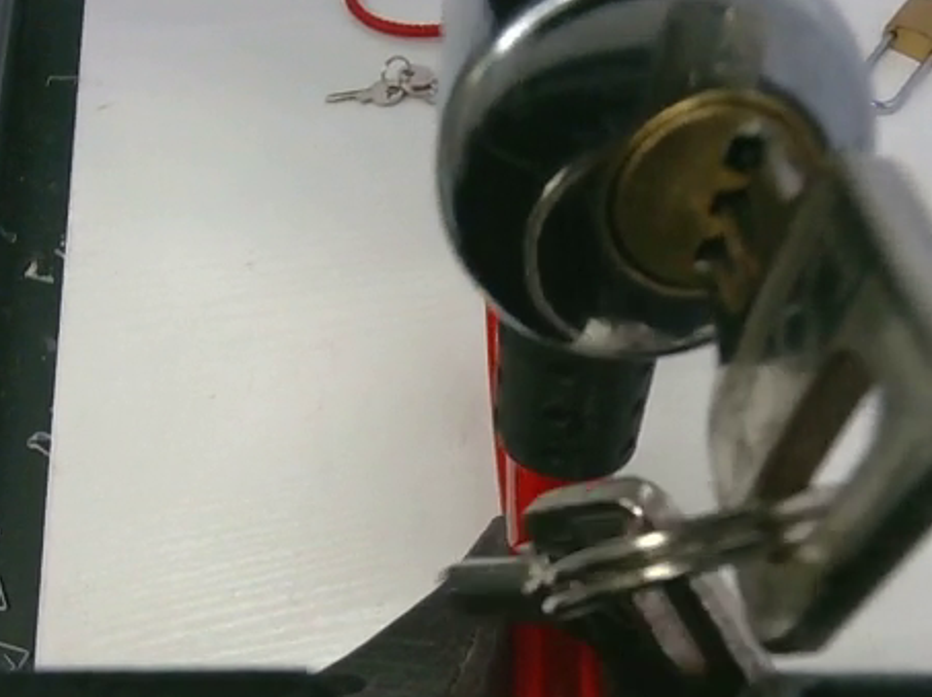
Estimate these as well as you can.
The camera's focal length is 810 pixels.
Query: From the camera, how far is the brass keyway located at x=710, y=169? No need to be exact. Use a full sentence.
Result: Measured from the camera, the brass keyway located at x=710, y=169 is 8 cm away.
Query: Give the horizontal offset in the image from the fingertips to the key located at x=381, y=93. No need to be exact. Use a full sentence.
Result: The side-to-side move that centers the gripper on the key located at x=381, y=93 is 8 cm to the left.
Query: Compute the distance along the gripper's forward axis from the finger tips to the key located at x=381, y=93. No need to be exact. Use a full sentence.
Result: In the gripper's forward direction, the gap from the tips to the key located at x=381, y=93 measures 25 cm.
